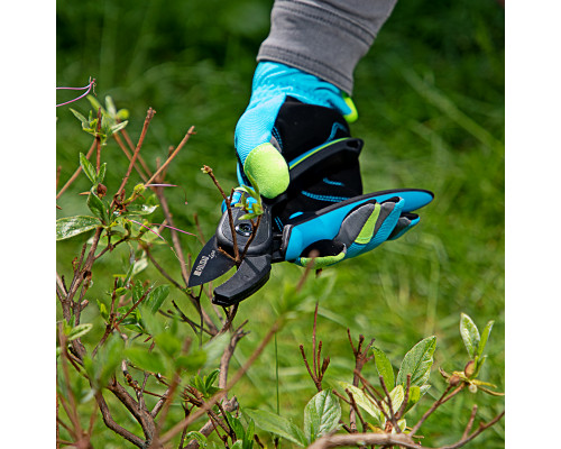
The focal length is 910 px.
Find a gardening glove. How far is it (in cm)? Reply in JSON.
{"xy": [331, 190], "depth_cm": 81.3}
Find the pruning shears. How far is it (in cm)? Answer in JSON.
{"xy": [284, 230], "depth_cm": 73.0}
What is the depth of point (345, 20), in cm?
84.7
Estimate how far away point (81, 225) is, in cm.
61.3
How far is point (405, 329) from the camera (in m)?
1.029
